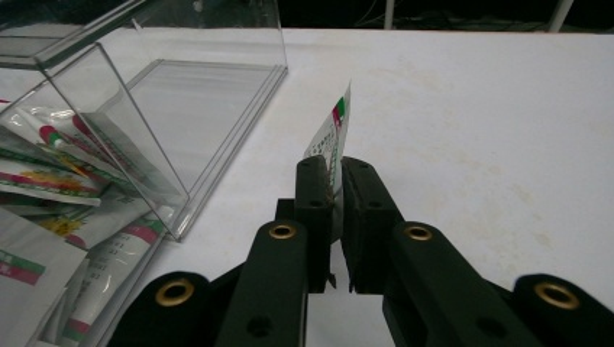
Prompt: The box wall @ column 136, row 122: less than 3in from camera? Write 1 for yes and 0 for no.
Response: 0

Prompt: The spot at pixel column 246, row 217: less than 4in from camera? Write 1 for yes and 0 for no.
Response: 0

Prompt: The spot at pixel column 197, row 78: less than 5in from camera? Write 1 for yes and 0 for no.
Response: 0

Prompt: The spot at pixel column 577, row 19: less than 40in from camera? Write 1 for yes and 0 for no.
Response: 0

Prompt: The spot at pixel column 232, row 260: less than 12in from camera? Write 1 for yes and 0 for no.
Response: 1

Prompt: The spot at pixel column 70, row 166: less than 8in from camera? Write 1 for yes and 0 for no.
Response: 1

